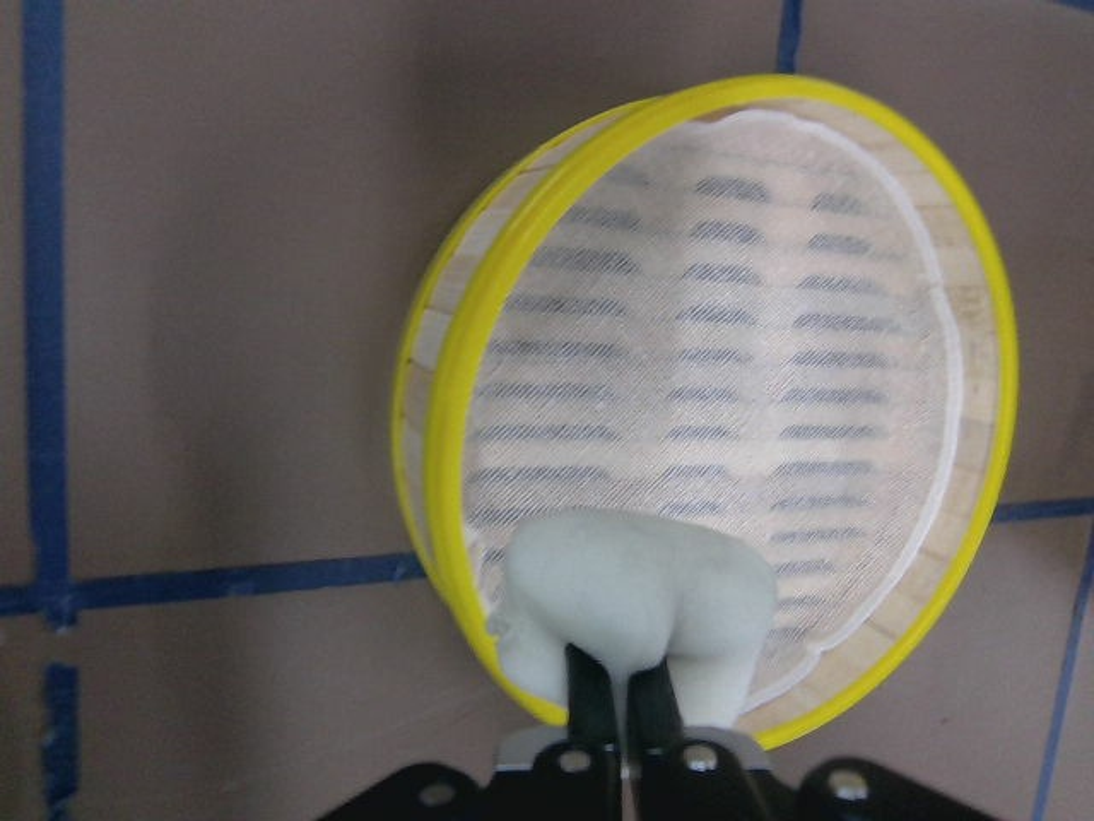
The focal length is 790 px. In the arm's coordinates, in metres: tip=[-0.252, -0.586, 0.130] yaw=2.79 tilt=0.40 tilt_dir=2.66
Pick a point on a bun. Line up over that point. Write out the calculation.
Bun: pixel (633, 609)
Where the gripper would land: (464, 542)
Error right in the picture ≈ -0.001 m
Error up in the picture ≈ 0.024 m, after correcting for the viewing angle (in raw pixels, the point is below the landing spot)
Picture right, in the arm's axes = (cos(yaw), sin(yaw)) = (cos(2.79), sin(2.79)) = (-0.939, 0.344)
Picture up, in the arm's axes = (-sin(yaw), cos(yaw)) = (-0.344, -0.939)
Move = error right * picture right + error up * picture up = -0.001 * (-0.939, 0.344) + 0.024 * (-0.344, -0.939) = (-0.007, -0.023) m
Goal = tip + move = (-0.252, -0.586) + (-0.007, -0.023) = (-0.259, -0.609) m
Length of the move = sqrt((-0.007)^2 + (-0.023)^2) = 0.024 m
Lined up before moving (within 0.02 m)? 0.024 >= 0.02, so no
